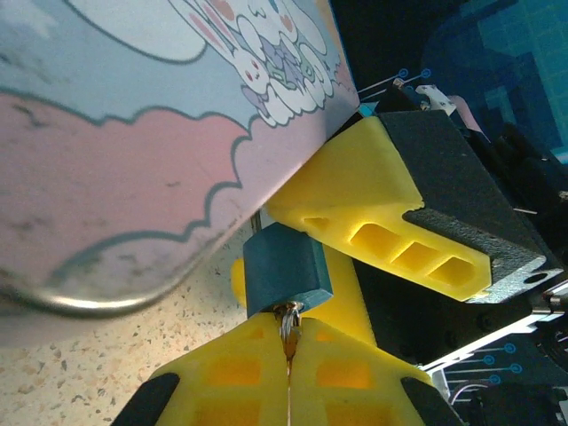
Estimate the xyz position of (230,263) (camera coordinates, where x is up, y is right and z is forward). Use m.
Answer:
(-0.028, -0.030, 0.191)

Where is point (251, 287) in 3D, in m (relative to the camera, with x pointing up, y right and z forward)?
(-0.021, -0.009, 0.097)

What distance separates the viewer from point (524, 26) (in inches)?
23.41

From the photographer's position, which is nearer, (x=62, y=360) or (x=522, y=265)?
(x=522, y=265)

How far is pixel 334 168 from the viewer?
93 millimetres

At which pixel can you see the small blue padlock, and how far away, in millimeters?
[280, 270], 92 millimeters

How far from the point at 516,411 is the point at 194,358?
0.392 meters

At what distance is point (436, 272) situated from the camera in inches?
3.77

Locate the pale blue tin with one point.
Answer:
[133,133]

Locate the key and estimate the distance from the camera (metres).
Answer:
(289, 324), 0.084 metres

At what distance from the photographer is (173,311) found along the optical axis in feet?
0.486

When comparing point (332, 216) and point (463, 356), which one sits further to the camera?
point (463, 356)

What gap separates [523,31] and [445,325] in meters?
0.687

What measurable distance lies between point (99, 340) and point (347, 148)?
0.104 meters

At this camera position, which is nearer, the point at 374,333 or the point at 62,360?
the point at 62,360

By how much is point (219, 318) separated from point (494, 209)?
0.434 ft

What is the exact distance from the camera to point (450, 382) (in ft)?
2.176

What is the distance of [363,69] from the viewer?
728mm

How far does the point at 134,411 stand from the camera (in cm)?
5.4

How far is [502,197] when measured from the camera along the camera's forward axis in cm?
9.2
